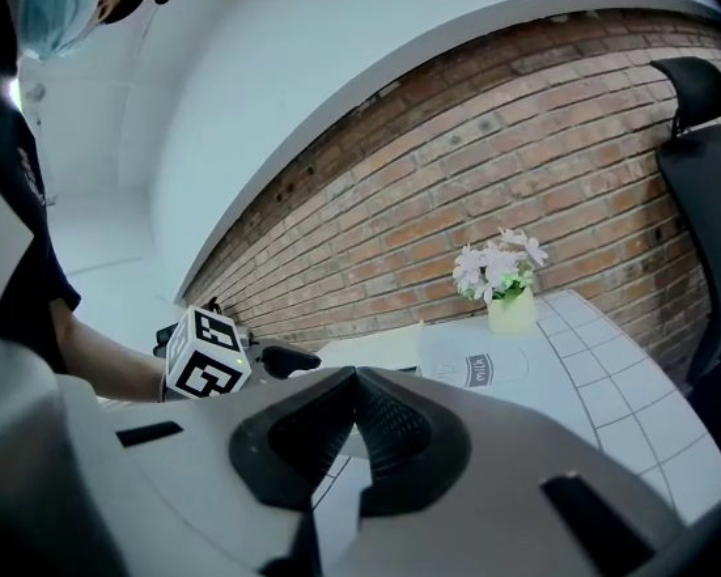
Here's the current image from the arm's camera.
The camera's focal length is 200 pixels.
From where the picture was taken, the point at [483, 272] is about 14.3 inches away.
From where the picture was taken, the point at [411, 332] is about 15.8 inches away.
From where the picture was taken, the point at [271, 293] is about 37.1 inches away.
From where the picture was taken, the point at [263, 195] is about 30.7 inches away.
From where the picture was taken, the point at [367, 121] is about 19.0 inches away.
